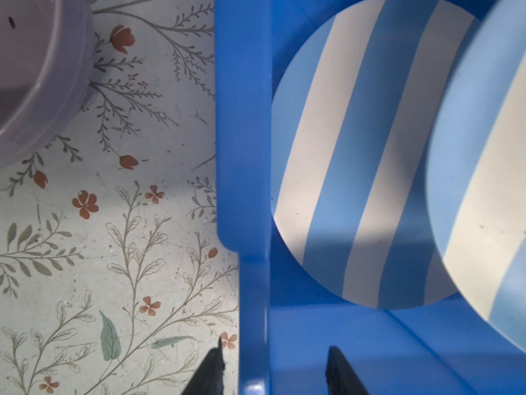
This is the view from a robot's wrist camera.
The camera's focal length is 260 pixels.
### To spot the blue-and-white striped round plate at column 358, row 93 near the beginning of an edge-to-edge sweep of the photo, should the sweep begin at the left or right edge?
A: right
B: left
A

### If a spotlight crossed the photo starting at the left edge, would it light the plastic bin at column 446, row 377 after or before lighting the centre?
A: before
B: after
B

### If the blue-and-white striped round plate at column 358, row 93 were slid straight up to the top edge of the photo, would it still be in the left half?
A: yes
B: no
B

